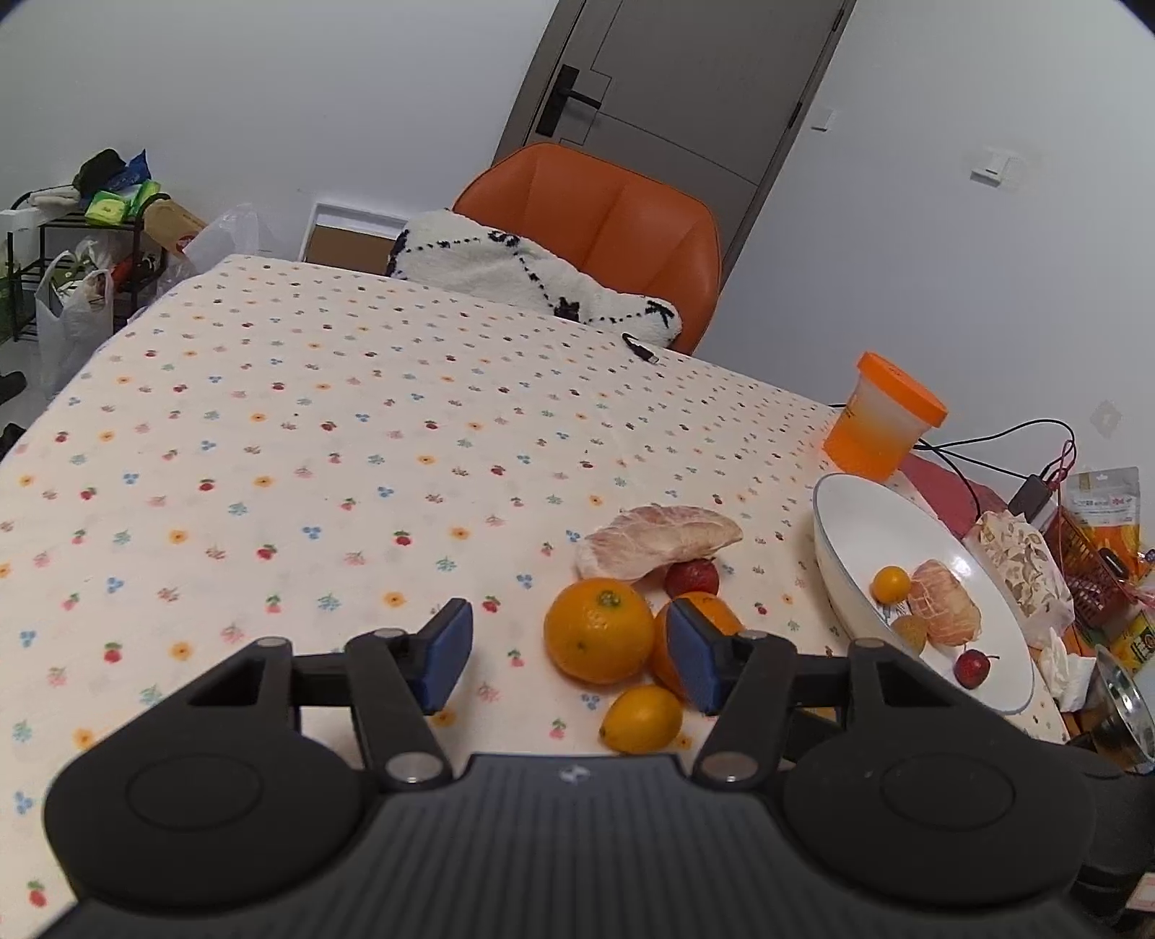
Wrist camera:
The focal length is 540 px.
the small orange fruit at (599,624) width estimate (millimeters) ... 38
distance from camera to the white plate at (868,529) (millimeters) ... 338
